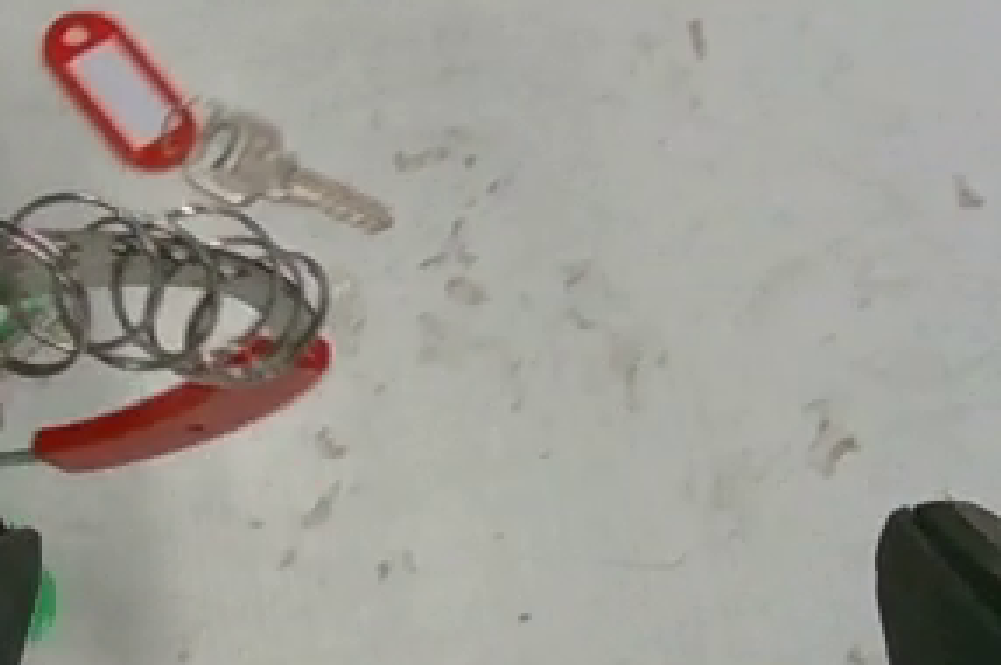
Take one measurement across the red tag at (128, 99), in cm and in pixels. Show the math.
Actual size ~ 5.0 cm
Edge pixels: (57, 19), (183, 160)
Size in pixels = sqrt((183 - 57)**2 + (160 - 19)**2) = 189 px
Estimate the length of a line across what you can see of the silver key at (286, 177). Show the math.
Actual size ~ 5.1 cm
Edge pixels: (201, 143), (389, 219)
Size in pixels = sqrt((389 - 201)**2 + (219 - 143)**2) = 203 px
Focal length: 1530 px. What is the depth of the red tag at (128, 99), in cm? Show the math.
Distance from the camera = focal length * actual size / size in pixels = 1530 * 5.0 / 189 = 40.5 cm
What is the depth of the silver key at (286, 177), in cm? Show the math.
Distance from the camera = focal length * actual size / size in pixels = 1530 * 5.1 / 203 = 38.4 cm
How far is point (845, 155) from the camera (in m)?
0.440
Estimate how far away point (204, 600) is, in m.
0.346
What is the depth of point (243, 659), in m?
0.344
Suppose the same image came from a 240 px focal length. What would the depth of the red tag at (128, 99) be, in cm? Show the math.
Distance from the camera = focal length * actual size / size in pixels = 240 * 5.0 / 189 = 6.3 cm
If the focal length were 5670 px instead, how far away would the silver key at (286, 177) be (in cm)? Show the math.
Distance from the camera = focal length * actual size / size in pixels = 5670 * 5.1 / 203 = 142.4 cm
